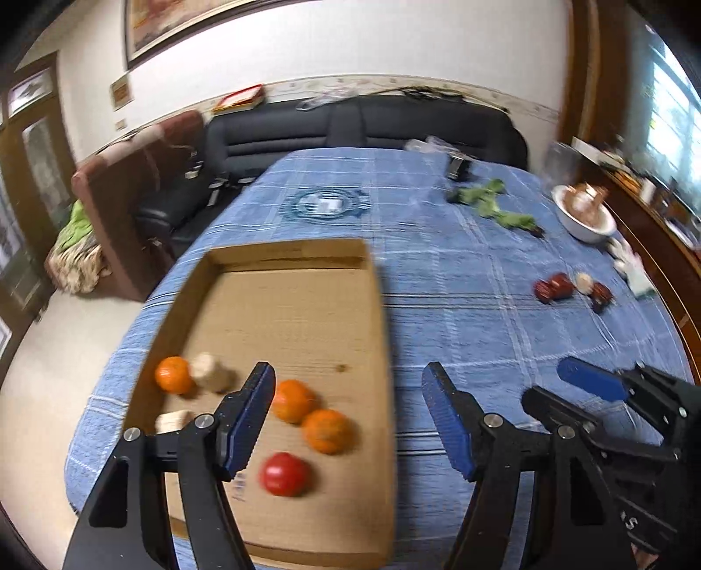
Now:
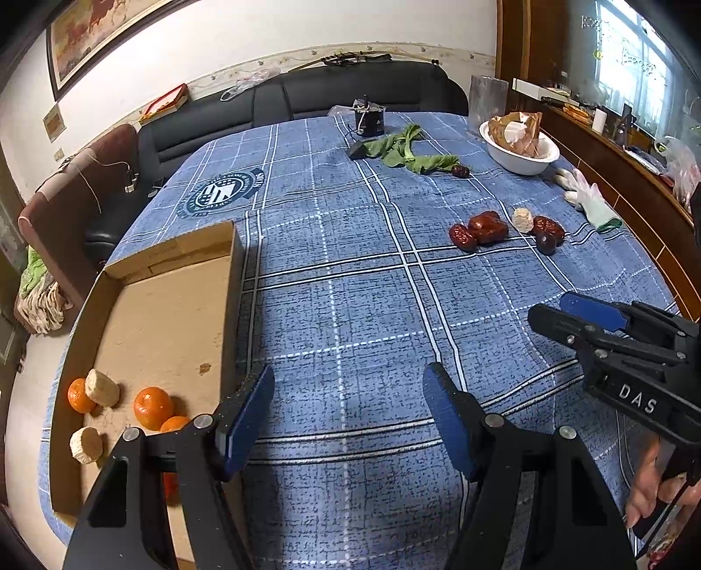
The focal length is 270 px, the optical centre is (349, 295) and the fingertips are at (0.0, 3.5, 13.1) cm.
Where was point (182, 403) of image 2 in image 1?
[317, 398]
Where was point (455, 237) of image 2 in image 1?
[538, 290]
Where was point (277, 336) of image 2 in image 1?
[406, 349]
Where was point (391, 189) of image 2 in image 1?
[487, 239]
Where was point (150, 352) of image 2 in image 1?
[267, 344]
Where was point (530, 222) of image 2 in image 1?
[590, 286]
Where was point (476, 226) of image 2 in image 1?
[553, 284]
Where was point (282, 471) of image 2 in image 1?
[414, 461]
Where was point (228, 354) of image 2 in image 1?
[381, 359]
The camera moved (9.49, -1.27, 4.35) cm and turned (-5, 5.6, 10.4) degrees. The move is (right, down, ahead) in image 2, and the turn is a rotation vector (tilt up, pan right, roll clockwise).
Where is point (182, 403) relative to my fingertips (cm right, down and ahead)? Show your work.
In image 1: (317, 398)
Lens distortion: too large to triangulate
Depth ≈ 16.5 cm
Right of the camera ≈ -12.7 cm
Down from the camera ≈ 8.2 cm
Offset = (right, down, depth) − fingertips = (-12.7, 8.2, 16.5) − (0.0, 3.5, 13.1) = (-12.7, 4.7, 3.4) cm
Would the fingertips close on that exact spot? no
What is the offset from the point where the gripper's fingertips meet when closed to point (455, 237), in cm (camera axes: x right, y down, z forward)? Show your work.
In image 1: (538, 290)
Lens distortion: too large to triangulate
Depth ≈ 25.0 cm
Right of the camera ≈ 10.6 cm
Down from the camera ≈ -5.8 cm
Offset = (right, down, depth) − fingertips = (10.6, -5.8, 25.0) − (0.0, 3.5, 13.1) = (10.6, -9.3, 11.9) cm
Would the fingertips close on that exact spot? no
